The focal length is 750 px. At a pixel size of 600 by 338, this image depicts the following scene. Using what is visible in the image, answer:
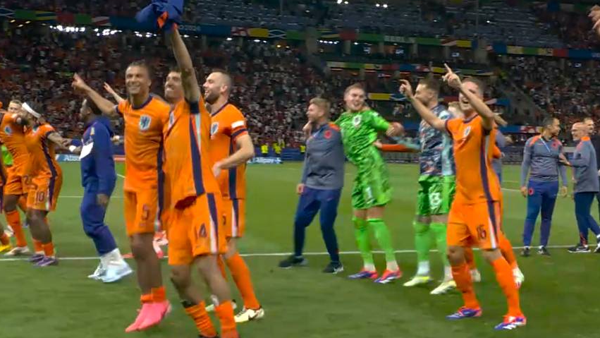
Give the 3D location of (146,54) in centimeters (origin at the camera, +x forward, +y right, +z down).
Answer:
(4788, -984, -732)

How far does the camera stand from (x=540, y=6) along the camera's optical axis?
2391 inches

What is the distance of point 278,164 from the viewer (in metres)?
41.1

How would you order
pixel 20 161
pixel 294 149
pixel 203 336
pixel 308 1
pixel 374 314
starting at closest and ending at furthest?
pixel 203 336
pixel 374 314
pixel 20 161
pixel 294 149
pixel 308 1

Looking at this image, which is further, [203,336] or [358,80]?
[358,80]

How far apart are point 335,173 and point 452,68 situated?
47170 millimetres

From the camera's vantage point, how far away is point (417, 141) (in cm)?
883

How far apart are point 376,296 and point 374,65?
4697 centimetres

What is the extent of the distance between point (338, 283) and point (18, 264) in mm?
4234

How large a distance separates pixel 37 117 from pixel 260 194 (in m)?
11.4

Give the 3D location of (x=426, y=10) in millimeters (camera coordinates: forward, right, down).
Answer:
(57691, 9814, -12211)

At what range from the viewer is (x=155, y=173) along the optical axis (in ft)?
21.2

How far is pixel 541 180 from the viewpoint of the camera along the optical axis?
1128cm

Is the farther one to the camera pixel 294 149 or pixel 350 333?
pixel 294 149

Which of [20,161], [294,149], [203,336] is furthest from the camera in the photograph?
[294,149]

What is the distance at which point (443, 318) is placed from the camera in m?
6.81

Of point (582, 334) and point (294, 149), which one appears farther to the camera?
point (294, 149)

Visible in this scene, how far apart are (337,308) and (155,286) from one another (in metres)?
1.81

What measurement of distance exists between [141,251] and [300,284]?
258cm

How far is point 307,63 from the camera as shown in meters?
53.2

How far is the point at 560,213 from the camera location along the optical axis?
55.5 feet

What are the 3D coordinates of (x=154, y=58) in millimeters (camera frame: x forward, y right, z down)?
(47093, -9148, -6930)

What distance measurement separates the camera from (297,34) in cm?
5202
